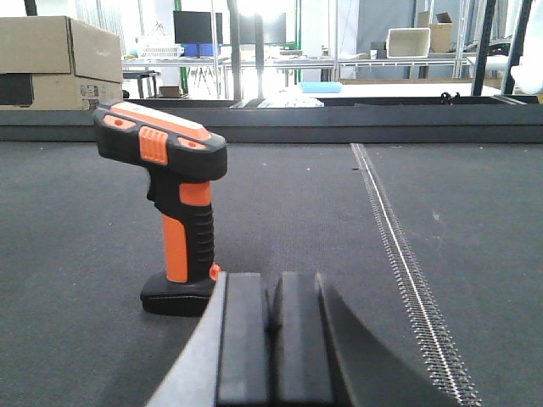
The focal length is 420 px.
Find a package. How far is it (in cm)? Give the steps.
Pixel: (59, 61)
Endpoints: (61, 16), (61, 109)
Apparent size = 109 - 16 = 93 px
Actual size ≈ 21.4 cm
Depth = focal length · actual size / apparent size = 420 · 21.4 / 93 = 96.6 cm
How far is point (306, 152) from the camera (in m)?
0.910
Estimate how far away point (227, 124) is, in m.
0.994
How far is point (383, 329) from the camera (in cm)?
36.2
